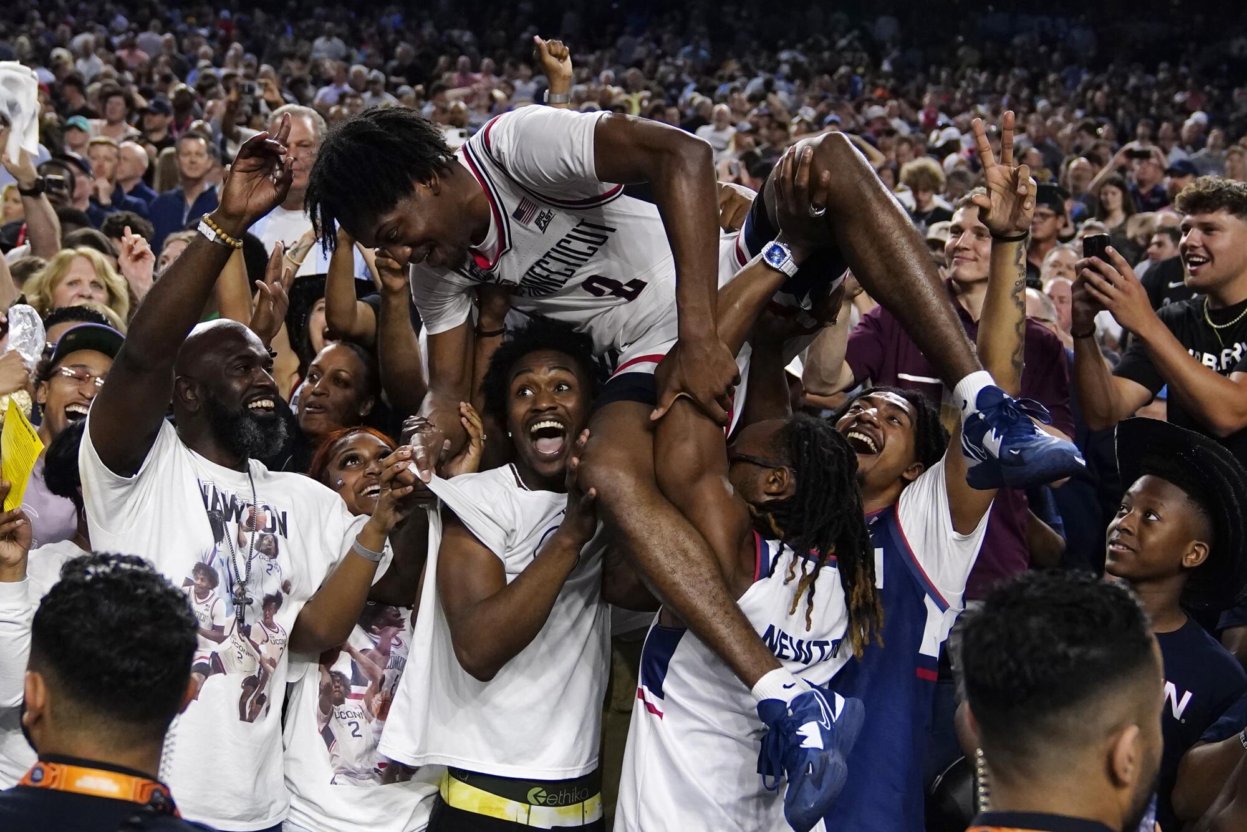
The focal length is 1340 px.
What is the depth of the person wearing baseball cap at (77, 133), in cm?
920.3
